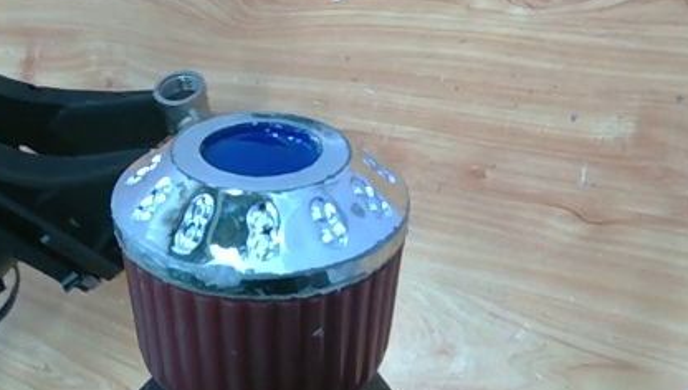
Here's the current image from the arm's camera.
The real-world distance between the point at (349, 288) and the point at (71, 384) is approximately 16.4 inches.
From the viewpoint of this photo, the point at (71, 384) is 17.5 inches away.
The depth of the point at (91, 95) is 13.9 inches.
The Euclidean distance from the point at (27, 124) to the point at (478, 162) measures 8.8 inches.
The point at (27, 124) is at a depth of 13.2 inches.
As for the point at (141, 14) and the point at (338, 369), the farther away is the point at (141, 14).
